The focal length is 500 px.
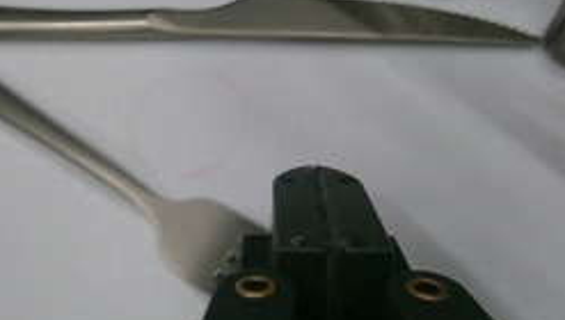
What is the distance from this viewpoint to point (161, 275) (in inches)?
5.44

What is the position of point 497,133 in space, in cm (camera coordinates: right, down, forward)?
(6.2, -0.8, 14.7)

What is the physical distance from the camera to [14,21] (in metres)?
0.18

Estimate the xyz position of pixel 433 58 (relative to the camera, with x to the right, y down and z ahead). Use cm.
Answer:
(4.8, -3.2, 16.1)

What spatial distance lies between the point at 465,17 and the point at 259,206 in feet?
0.30

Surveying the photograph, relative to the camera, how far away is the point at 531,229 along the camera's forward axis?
13.4 centimetres

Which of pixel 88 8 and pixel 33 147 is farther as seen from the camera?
pixel 88 8

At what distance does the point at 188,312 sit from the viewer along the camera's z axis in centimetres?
13.2

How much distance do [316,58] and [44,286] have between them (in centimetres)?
10.9

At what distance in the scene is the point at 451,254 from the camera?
133 millimetres

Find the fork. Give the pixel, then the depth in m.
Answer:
(122, 188), 0.151 m

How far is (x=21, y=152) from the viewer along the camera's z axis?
0.16 metres

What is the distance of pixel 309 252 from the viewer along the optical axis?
0.245ft

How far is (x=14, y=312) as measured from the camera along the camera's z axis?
0.450 ft

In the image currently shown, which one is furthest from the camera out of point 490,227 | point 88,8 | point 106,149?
point 88,8

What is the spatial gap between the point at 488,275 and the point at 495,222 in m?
0.01

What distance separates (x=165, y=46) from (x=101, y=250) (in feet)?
0.24
